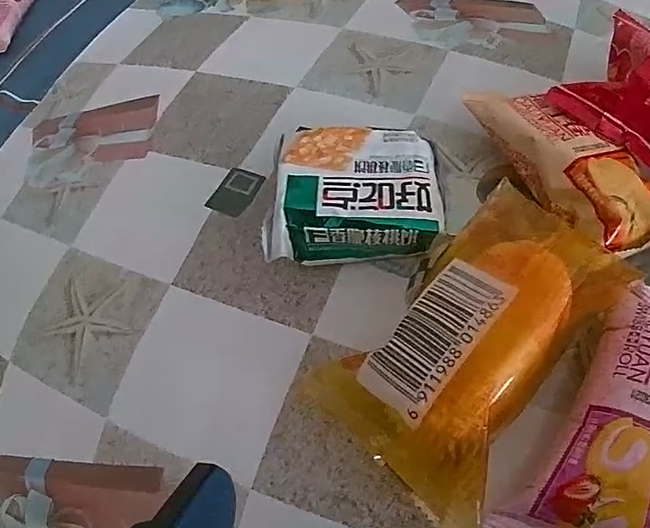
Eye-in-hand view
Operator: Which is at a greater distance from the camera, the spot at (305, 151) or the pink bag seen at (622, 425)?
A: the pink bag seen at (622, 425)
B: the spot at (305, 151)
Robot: B
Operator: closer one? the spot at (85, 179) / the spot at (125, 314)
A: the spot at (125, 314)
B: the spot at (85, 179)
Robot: A
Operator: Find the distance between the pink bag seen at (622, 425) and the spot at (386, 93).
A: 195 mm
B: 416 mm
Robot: A
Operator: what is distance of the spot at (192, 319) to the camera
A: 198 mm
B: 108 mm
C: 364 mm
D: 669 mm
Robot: A
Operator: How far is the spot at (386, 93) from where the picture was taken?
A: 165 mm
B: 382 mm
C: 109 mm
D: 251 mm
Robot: D
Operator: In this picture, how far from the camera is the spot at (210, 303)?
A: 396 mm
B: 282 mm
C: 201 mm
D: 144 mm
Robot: C
